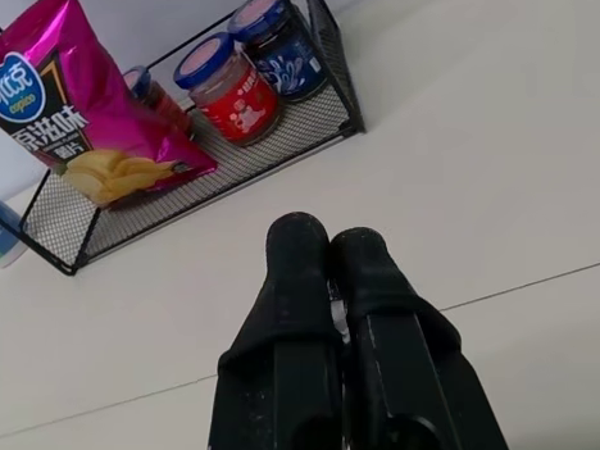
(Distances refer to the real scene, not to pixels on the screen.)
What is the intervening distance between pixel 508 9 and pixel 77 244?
1.389 ft

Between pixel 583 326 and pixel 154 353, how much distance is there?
242mm

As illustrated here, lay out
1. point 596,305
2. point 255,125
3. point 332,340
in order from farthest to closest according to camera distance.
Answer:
point 255,125 > point 596,305 > point 332,340

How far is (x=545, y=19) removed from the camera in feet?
1.124

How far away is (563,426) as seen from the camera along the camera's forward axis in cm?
18.6

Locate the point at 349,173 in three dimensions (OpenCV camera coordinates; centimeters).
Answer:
(3.3, -3.5, 34.3)

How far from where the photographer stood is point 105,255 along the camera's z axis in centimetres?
44.5

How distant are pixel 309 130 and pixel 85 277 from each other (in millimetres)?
235

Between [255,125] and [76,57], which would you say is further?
[255,125]

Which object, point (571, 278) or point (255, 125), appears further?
point (255, 125)

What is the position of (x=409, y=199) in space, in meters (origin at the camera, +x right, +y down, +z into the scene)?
(0.064, -0.015, 0.299)

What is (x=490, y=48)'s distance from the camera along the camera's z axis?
1.159 ft

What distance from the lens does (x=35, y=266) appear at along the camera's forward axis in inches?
20.14

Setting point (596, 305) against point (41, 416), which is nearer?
point (596, 305)

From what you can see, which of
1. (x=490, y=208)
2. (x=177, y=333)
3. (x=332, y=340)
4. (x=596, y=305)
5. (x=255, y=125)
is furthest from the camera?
(x=255, y=125)

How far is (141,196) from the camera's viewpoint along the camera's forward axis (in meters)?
0.481

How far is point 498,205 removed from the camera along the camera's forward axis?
0.263 m

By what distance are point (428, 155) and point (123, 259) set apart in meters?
0.264

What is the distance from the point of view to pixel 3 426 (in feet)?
1.178

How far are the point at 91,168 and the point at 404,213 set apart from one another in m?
0.262

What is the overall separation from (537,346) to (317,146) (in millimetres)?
221

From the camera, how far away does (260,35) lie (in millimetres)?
392

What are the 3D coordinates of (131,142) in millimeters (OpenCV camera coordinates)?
(-134, -65, 395)
